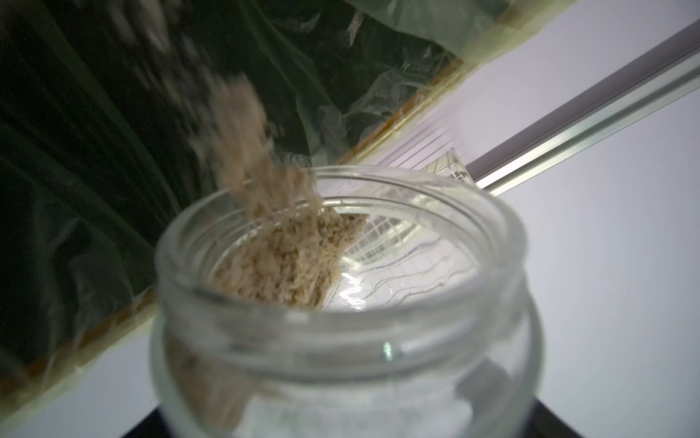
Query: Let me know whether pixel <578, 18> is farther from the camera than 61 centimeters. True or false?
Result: false
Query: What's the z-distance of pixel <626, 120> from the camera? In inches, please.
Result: approx. 10 inches
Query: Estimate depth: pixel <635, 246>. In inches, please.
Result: approx. 12 inches
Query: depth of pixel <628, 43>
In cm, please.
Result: approx. 26 centimeters
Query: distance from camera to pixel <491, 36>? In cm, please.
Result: approx. 12 centimeters
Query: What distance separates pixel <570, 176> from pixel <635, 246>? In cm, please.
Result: approx. 11 centimeters
